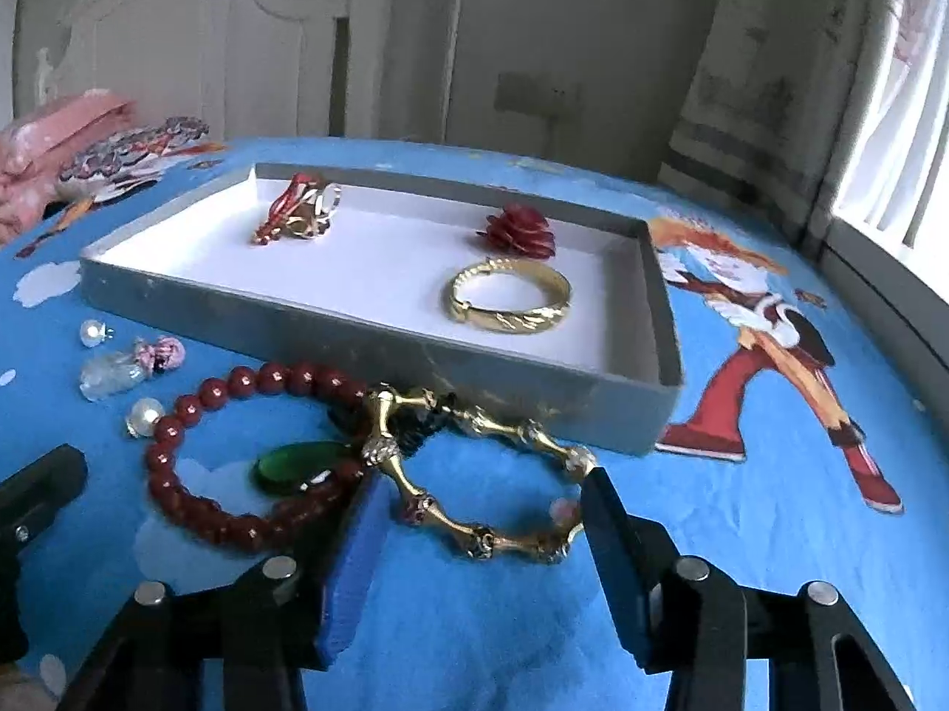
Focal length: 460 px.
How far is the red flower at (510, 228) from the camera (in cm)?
27.3
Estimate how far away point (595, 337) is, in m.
0.210
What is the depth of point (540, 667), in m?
0.096
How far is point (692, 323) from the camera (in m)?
0.243
